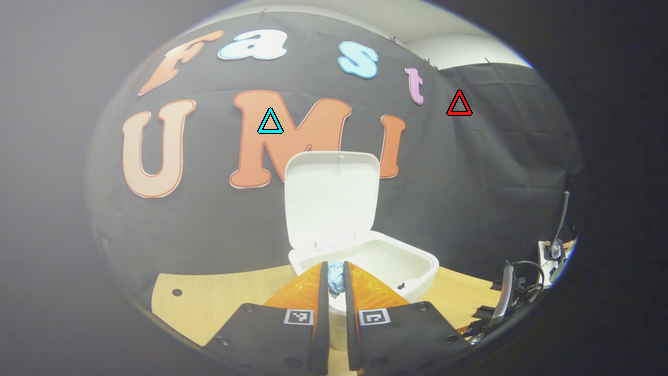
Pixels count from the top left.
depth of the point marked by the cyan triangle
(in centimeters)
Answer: 32.0 cm
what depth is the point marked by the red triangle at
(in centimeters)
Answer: 42.9 cm
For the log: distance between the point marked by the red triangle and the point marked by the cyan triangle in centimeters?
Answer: 69.1 cm
